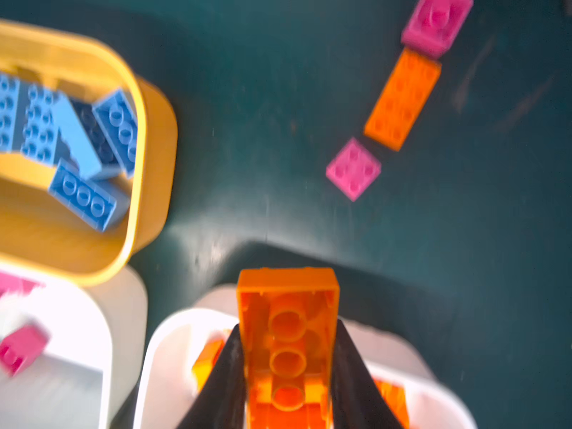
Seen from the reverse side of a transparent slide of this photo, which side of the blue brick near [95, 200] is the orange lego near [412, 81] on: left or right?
left

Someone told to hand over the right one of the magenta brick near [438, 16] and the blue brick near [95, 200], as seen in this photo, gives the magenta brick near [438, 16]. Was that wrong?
no

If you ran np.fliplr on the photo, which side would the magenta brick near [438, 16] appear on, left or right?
left

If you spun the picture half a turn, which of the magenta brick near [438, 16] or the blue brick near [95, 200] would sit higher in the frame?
the blue brick

